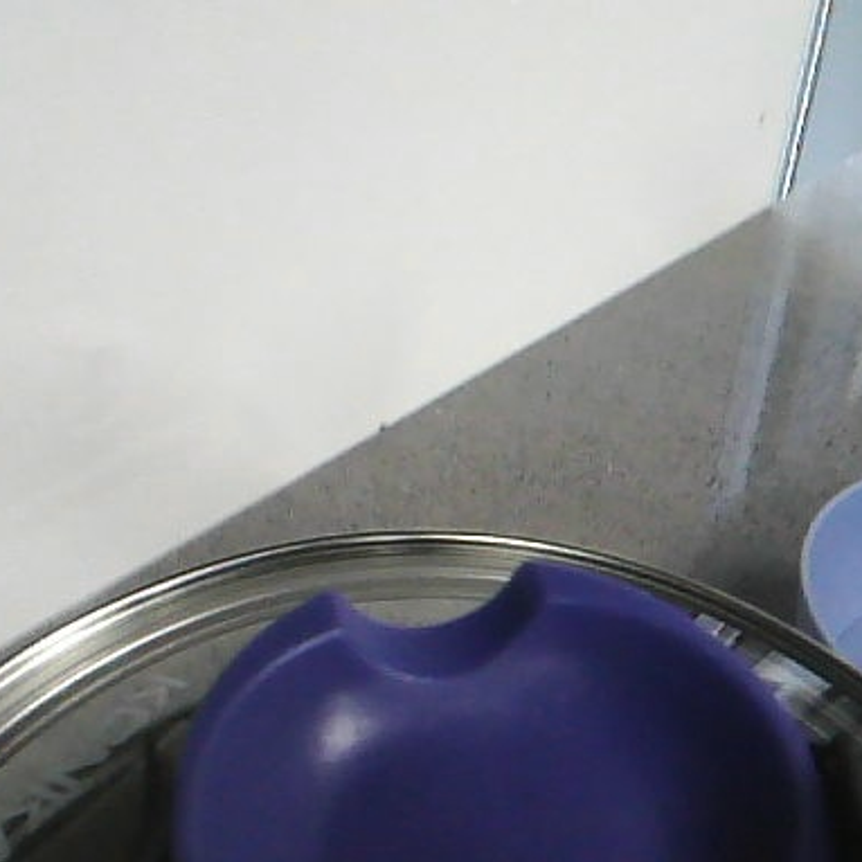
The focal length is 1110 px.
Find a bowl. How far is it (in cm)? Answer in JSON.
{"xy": [507, 842], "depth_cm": 10.6}
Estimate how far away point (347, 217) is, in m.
0.444
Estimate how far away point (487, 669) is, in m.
0.118
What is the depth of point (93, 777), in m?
0.097
